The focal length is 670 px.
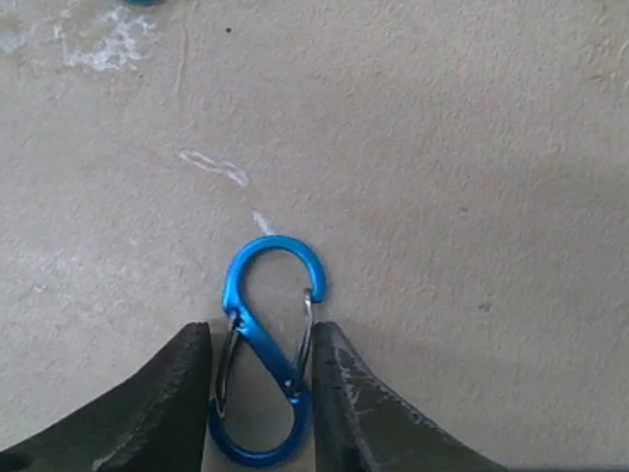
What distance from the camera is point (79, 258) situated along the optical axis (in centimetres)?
15.3

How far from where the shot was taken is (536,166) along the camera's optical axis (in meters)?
0.157

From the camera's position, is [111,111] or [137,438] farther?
[111,111]

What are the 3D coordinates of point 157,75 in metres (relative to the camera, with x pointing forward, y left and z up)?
(0.157, 0.037, 0.038)

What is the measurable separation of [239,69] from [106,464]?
4.23 inches

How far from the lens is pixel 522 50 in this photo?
15.9 cm

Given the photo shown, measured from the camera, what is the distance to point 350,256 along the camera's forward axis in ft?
0.507

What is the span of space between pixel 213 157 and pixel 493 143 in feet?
0.216

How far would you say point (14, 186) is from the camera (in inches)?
6.07

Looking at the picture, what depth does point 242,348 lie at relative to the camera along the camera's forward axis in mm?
152

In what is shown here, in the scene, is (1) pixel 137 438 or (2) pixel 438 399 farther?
(2) pixel 438 399

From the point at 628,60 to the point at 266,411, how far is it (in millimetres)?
119

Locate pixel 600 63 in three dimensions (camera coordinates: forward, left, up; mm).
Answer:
(159, -68, 41)

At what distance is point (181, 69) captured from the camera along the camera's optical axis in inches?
6.17

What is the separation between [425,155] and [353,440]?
0.089 meters

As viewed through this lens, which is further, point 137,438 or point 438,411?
point 438,411

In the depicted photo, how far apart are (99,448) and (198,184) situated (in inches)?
3.38

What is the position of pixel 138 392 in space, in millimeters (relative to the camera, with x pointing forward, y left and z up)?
(99, 26, -24)

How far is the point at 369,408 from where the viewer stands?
0.094 metres

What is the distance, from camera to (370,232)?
15.5 cm
